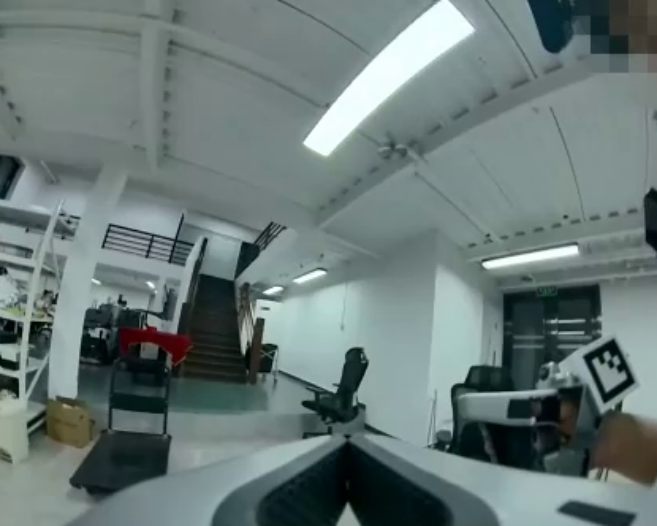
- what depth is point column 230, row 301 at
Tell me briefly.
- Looks like 648 cm.
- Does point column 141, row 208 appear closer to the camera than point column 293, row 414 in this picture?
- No.
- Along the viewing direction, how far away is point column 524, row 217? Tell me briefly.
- Point column 524, row 217 sits about 234 cm away.
